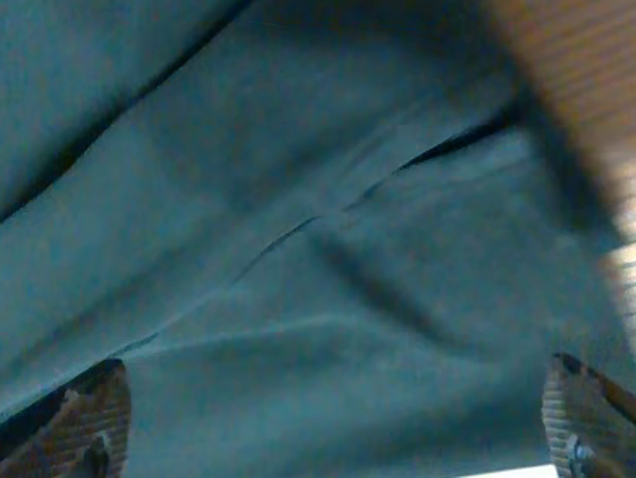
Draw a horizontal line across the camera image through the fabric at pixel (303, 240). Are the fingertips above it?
No.
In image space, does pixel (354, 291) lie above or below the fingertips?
Above.
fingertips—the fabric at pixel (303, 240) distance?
About 6.3 cm.
